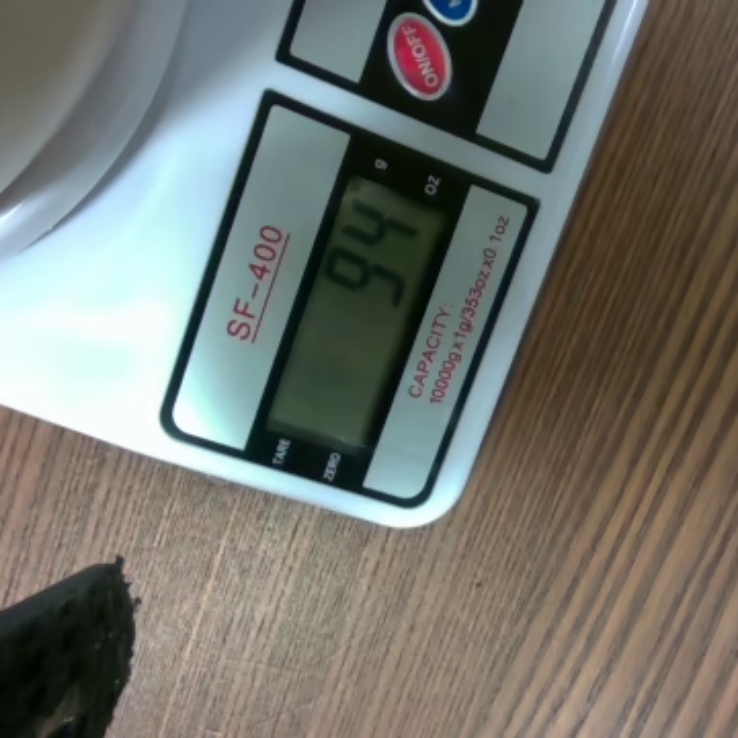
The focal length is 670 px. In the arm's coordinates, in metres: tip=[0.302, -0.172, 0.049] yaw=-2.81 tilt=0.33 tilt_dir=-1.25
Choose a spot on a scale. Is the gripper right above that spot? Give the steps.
Scale: pixel (257, 320)
Spot straight below the gripper: (452, 505)
Offset right in the image ≈ -0.038 m
Offset up in the image ≈ 0.038 m
Image right, in the arm's axes = (cos(yaw), sin(yaw)) = (cos(-2.81), sin(-2.81)) = (-0.946, -0.326)
Image up, in the arm's axes = (-sin(yaw), cos(yaw)) = (0.326, -0.946)
Move = offset right × image right + offset up × image up = -0.038 × (-0.946, -0.326) + 0.038 × (0.326, -0.946) = (0.048, -0.024) m
Goal = tip + move = (0.302, -0.172) + (0.048, -0.024) = (0.350, -0.196) m
Distance to move = √(0.048² + (-0.024)²) = 0.054 m
Lined up (within 0.02 m)? 0.054 ≥ 0.02, so no
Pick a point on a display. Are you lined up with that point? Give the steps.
Display: pixel (365, 290)
Spot straight below the gripper: (452, 505)
Offset right in the image ≈ -0.018 m
Offset up in the image ≈ 0.044 m
Image right, in the arm's axes = (cos(yaw), sin(yaw)) = (cos(-2.81), sin(-2.81)) = (-0.946, -0.326)
Image up, in the arm's axes = (-sin(yaw), cos(yaw)) = (0.326, -0.946)
Move = offset right × image right + offset up × image up = -0.018 × (-0.946, -0.326) + 0.044 × (0.326, -0.946) = (0.031, -0.036) m
Goal = tip + move = (0.302, -0.172) + (0.031, -0.036) = (0.333, -0.208) m
Distance to move = √(0.031² + (-0.036)²) = 0.048 m
Lined up (within 0.02 m)? 0.048 ≥ 0.02, so no
